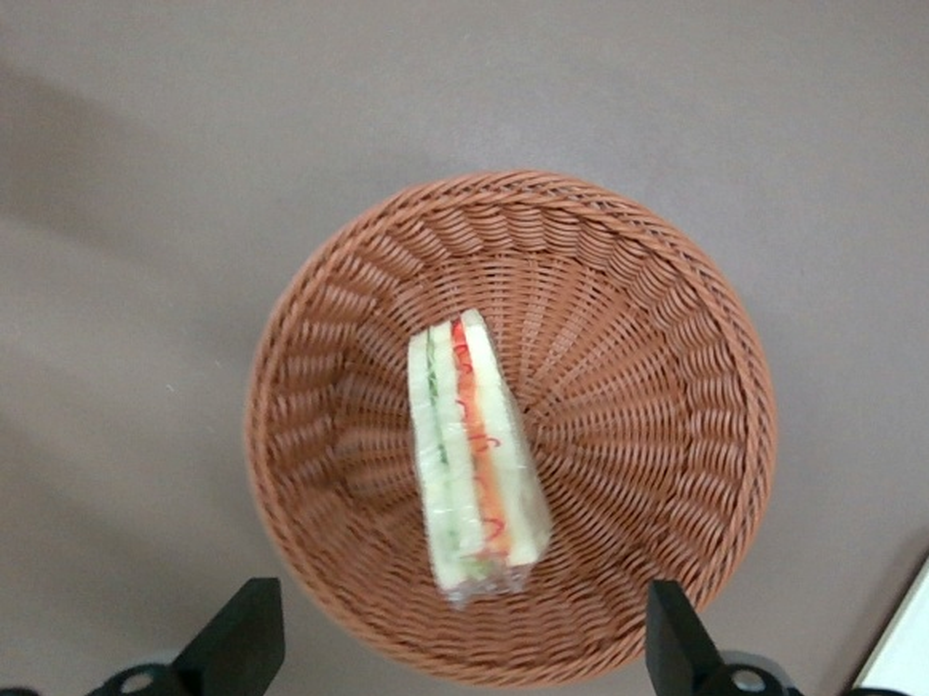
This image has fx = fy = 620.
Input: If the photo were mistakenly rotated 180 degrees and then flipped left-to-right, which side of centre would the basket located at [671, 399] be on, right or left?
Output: right
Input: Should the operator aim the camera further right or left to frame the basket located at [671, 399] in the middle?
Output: right
